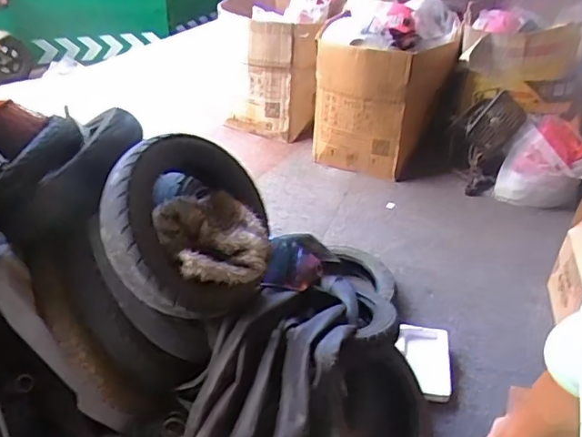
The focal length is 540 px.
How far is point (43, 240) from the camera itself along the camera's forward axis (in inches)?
45.58

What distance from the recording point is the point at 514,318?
71.27 inches

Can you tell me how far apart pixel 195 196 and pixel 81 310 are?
1.103 feet

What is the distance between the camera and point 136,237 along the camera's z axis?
0.955 m

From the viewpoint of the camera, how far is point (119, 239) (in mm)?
957

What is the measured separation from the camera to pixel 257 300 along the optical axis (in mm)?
1160

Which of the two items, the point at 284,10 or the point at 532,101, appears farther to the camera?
the point at 532,101

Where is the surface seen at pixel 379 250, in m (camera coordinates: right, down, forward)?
(0.357, 0.130, 2.186)

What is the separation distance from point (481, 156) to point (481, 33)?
55.3 centimetres

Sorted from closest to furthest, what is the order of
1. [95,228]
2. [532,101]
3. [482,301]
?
[95,228]
[482,301]
[532,101]

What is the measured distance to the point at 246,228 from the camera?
1.113 meters

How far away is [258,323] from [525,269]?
1254 millimetres

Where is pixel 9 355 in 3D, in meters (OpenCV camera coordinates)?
(-0.616, 0.299, 1.165)

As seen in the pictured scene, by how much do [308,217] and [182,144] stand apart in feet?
3.958

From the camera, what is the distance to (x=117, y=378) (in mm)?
1094

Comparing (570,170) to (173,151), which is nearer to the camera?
(173,151)

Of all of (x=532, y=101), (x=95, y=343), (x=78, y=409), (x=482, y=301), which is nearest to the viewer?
(x=95, y=343)

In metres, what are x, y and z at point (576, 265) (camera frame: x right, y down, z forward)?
(0.882, 0.145, 1.690)

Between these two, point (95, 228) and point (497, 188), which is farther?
point (497, 188)

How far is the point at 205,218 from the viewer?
109.6cm

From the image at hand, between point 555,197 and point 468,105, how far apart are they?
0.599m

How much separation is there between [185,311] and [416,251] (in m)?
1.292

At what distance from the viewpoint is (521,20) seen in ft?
7.917
